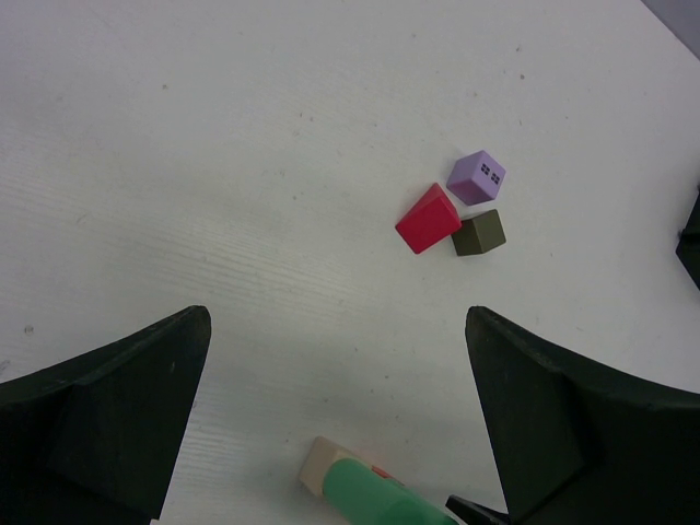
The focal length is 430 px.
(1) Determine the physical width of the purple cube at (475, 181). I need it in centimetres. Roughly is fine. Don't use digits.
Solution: four centimetres
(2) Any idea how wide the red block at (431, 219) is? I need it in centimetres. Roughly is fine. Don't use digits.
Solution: four centimetres
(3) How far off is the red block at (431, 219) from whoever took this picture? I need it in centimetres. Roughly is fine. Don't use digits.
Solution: thirty-two centimetres
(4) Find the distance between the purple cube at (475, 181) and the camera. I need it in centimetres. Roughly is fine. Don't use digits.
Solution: thirty-three centimetres
